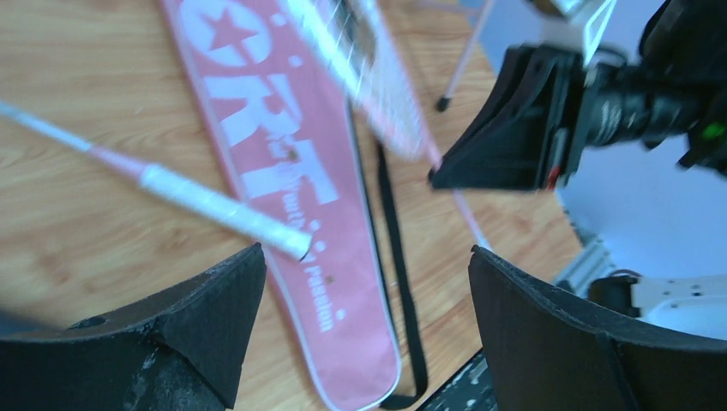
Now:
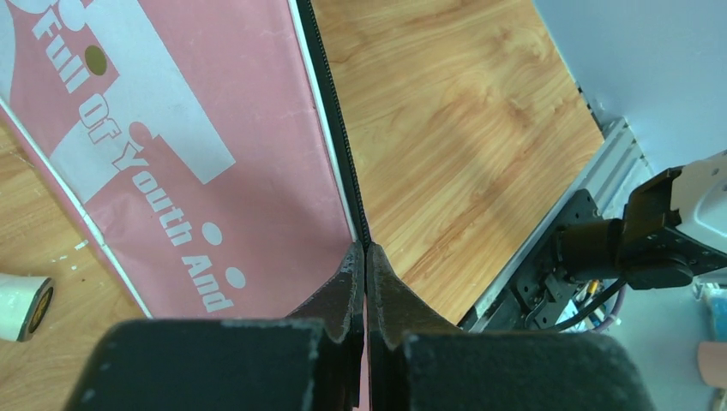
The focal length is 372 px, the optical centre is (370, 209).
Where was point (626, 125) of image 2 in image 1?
[600, 240]
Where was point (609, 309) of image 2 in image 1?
hidden
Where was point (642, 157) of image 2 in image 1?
[612, 265]
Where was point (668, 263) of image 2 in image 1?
moved
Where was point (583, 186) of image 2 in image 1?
[566, 278]
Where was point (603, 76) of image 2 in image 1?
[583, 204]
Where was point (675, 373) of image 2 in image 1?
out of view
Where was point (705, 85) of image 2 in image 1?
[651, 220]
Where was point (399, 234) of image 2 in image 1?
[446, 286]
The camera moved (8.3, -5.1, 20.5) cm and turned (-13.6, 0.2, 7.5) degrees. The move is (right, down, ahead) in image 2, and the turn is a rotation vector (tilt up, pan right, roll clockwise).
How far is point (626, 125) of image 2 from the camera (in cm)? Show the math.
Same point in image 1: (600, 240)
Lens distortion: small
Without the rotation = (600, 240) rotated by (13.6, -0.2, -7.5) degrees = (599, 120)
Shift in x = 599 - 626 = -27 px
Pixels from centre = 599 - 370 = 229 px
Depth = (focal length * move right - pixels from centre * move ahead) / shift = (372 * 8.3 - 229 * 20.5) / (-27) = (3087.6 - 4694.5) / (-27) = -1606.9 / (-27) = 59.5 cm
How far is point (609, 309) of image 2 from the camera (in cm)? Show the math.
Same point in image 1: hidden, so can't triangulate
Depth ≈ 44.4 cm
